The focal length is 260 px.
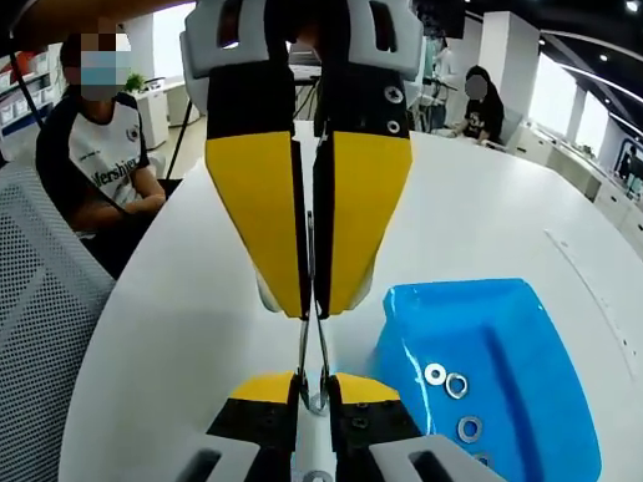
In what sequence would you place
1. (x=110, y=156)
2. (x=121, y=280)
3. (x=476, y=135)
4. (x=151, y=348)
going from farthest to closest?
1. (x=476, y=135)
2. (x=110, y=156)
3. (x=121, y=280)
4. (x=151, y=348)

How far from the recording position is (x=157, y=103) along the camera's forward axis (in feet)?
8.218

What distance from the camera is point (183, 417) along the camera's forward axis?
11.5cm

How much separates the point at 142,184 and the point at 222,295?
698 millimetres

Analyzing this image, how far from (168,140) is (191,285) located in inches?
140.83

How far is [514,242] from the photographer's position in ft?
0.931

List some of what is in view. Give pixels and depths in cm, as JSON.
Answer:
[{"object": "seated person", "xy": [105, 140], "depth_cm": 48.8}]

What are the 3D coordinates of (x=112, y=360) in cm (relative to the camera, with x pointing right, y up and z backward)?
(-15.2, -8.4, -13.2)

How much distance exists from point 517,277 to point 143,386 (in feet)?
1.170

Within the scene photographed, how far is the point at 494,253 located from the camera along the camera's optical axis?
0.260m

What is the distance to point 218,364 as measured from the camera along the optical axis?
14.8cm

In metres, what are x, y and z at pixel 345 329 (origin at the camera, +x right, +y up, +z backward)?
(0.017, -0.062, -0.178)

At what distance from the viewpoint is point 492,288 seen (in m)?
0.150

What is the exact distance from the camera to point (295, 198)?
0.061 metres

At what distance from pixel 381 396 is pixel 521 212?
1.442 ft

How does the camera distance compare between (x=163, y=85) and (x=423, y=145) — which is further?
(x=163, y=85)

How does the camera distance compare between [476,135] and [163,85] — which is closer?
[476,135]

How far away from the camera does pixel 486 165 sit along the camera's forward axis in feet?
1.737
